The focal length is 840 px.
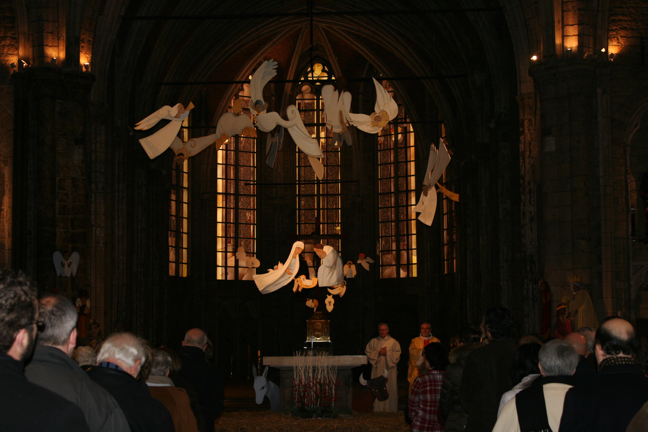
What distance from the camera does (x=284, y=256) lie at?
2697 cm

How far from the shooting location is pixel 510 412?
396cm

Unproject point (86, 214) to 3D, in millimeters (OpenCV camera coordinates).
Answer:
(-3744, -22, 13281)

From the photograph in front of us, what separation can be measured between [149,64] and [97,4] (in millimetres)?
6961

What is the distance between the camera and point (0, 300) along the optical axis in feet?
7.66

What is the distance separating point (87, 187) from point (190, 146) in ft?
5.70

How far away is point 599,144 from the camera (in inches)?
490

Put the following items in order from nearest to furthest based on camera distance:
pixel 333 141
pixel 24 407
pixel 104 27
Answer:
pixel 24 407, pixel 333 141, pixel 104 27

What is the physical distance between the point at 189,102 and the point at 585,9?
47.4 ft

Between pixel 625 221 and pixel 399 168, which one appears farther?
pixel 399 168

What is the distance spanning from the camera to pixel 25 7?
44.7 feet

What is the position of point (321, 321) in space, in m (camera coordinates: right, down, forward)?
(-0.05, 2.06, 16.45)

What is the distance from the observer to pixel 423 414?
20.6 ft

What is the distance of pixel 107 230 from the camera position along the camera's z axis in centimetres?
1706

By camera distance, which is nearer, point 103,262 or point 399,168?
point 103,262

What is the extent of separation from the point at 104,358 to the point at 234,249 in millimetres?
23062

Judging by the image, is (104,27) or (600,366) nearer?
(600,366)

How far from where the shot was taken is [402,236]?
26344 mm

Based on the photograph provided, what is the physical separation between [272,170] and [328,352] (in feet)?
46.0

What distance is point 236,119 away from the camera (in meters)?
13.1

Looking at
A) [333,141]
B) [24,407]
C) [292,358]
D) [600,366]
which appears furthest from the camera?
[333,141]

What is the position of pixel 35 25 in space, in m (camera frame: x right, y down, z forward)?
(-4.62, -3.04, 13.51)

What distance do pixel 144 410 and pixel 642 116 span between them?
39.4 feet
